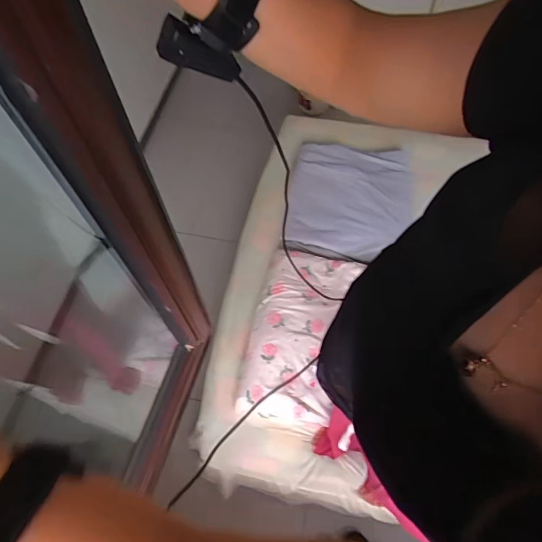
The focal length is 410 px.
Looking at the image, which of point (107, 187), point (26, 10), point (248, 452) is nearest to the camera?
point (26, 10)

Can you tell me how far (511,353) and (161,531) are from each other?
199 mm

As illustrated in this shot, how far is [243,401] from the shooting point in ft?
3.924

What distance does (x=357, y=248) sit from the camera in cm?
146.9

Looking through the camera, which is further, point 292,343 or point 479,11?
point 292,343

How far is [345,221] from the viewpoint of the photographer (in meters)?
1.541

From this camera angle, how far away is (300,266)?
1404 mm

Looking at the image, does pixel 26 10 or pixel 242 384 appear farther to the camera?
pixel 242 384

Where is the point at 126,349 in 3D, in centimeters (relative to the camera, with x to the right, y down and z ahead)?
(-45.1, 24.6, 128.1)

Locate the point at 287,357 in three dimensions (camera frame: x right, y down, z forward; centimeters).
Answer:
(5.1, 26.1, 124.8)

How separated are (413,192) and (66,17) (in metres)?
1.457

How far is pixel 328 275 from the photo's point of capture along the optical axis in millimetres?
1387

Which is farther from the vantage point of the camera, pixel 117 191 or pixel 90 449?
pixel 90 449

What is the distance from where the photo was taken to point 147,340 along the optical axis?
1300mm

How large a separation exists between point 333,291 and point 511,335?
1157mm

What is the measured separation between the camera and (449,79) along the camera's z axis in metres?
0.288

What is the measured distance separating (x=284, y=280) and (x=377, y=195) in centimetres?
54.6

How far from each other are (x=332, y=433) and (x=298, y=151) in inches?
44.44

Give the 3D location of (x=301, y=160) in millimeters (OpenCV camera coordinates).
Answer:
(125, -453, 1690)

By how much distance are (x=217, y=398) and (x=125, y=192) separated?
38.07 inches

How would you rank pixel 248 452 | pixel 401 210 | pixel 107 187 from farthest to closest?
pixel 401 210
pixel 248 452
pixel 107 187

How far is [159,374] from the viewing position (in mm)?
1276

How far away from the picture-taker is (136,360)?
4.247 feet
